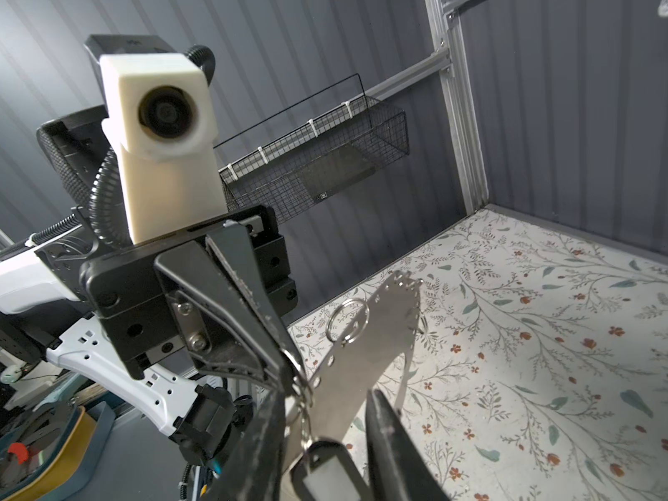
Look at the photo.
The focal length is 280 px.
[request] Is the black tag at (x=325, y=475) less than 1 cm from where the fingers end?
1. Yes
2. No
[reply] 2
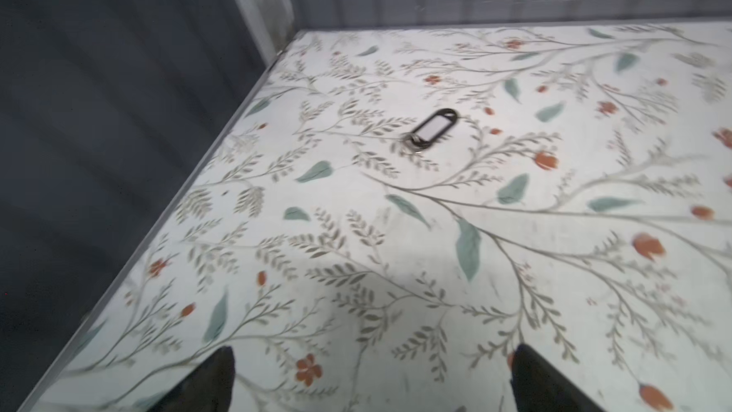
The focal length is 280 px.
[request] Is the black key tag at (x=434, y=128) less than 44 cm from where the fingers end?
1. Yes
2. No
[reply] 1
